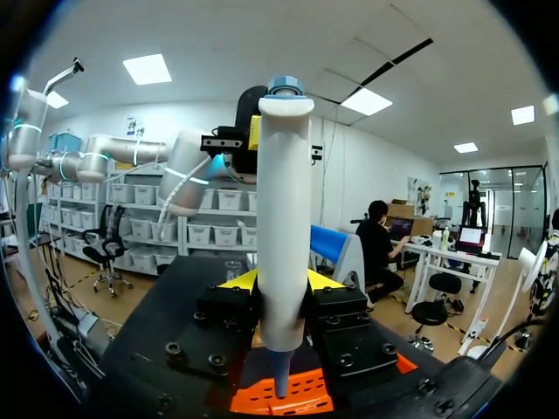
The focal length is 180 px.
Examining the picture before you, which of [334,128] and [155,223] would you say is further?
[334,128]

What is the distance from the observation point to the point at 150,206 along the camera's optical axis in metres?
1.782

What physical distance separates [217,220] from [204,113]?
1.663 metres

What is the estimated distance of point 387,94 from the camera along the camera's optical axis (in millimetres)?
1903

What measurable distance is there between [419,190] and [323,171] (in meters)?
2.984

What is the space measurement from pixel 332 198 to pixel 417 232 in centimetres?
173.5

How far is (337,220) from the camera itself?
3082mm

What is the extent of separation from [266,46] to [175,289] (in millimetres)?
2071

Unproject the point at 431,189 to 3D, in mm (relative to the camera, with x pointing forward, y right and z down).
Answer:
(4039, 4294, -404)

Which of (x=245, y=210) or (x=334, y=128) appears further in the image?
(x=334, y=128)

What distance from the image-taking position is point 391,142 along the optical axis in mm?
3524

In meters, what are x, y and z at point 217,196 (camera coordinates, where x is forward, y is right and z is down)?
(2.112, -0.781, -0.085)

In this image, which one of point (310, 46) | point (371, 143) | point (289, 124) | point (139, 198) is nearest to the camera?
point (289, 124)

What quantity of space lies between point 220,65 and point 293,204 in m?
2.360

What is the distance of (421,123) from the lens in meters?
2.381

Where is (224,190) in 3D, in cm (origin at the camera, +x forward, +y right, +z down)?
(203.6, -66.7, -15.1)

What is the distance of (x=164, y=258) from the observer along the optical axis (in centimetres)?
184.3

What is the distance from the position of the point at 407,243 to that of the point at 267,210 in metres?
2.003

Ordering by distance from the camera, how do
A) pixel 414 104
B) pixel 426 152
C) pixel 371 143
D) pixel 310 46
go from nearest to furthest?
pixel 310 46 → pixel 414 104 → pixel 371 143 → pixel 426 152

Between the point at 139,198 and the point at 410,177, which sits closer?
the point at 139,198

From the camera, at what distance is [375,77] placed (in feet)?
5.217

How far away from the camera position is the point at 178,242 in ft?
6.194

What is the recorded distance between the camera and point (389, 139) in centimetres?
341.8
